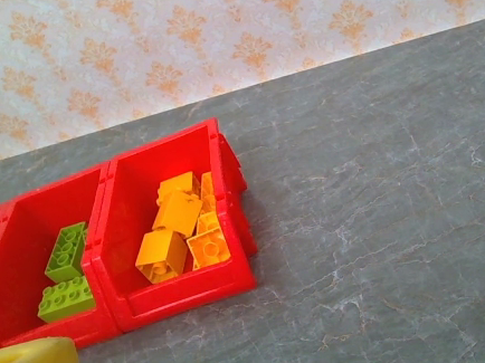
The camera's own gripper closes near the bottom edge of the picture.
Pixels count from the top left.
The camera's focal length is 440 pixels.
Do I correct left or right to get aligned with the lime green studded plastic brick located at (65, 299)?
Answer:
left
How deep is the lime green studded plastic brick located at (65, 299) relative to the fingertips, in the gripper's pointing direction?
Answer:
263 millimeters
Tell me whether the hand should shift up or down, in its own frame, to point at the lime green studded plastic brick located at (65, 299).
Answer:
down
